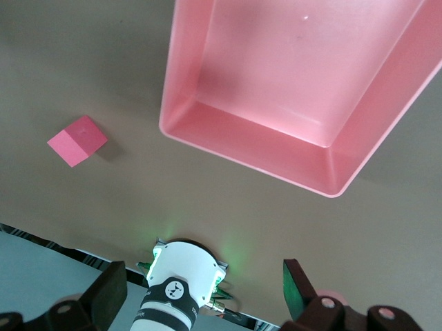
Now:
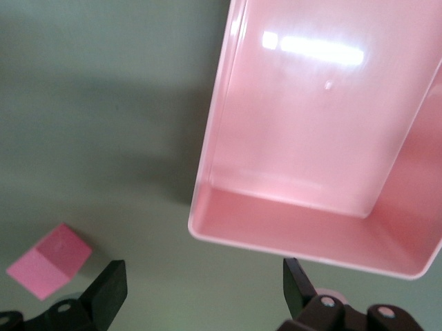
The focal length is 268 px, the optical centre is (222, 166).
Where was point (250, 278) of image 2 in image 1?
[225, 182]
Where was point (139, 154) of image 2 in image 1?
[140, 64]
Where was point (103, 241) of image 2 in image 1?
[115, 134]
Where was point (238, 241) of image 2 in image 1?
[196, 143]
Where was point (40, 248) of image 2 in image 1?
[68, 130]
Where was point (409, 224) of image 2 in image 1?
[347, 156]
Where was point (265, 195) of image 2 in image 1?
[240, 114]
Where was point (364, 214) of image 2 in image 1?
[325, 145]
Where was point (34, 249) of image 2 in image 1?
[64, 130]
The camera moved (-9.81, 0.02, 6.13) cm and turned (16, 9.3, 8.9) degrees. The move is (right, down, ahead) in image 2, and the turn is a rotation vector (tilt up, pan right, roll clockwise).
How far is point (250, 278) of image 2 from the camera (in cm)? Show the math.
Same point in image 1: (225, 182)
Lens distortion: small
Corrected for the turn = (225, 182) rotated by (-16, -9.3, -8.9) degrees = (189, 264)
Parallax in x = 189 - 250 = -61 px
Pixels from centre = 189 - 222 = -33 px
Depth = (focal length · move right - pixels from centre · move ahead) / parallax = (268 · (-9.81) - (-33) · 6.13) / (-61) = (-2629.08 - (-202.29)) / (-61) = -2426.79 / (-61) = 39.8 cm
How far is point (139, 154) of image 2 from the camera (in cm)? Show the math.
Same point in image 1: (140, 64)
Lens distortion: small
Corrected for the turn = (140, 64) rotated by (-16, -9.3, -8.9) degrees = (86, 156)
Parallax in x = 86 - 139 = -53 px
Pixels from centre = 86 - 222 = -136 px
Depth = (focal length · move right - pixels from centre · move ahead) / parallax = (268 · (-9.81) - (-136) · 6.13) / (-53) = (-2629.08 - (-833.68)) / (-53) = -1795.4 / (-53) = 33.9 cm
